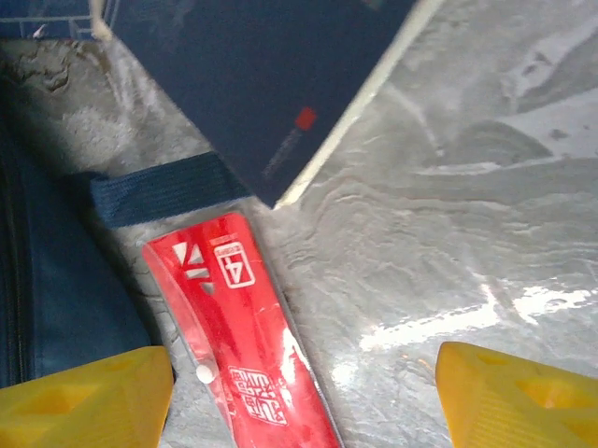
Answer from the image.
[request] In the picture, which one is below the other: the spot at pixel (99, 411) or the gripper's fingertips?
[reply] The spot at pixel (99, 411).
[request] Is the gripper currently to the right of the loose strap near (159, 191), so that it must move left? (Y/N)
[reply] Y.
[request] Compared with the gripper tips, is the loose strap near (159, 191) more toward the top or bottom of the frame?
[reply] Top.
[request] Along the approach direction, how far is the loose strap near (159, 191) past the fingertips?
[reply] Roughly 8 centimeters.
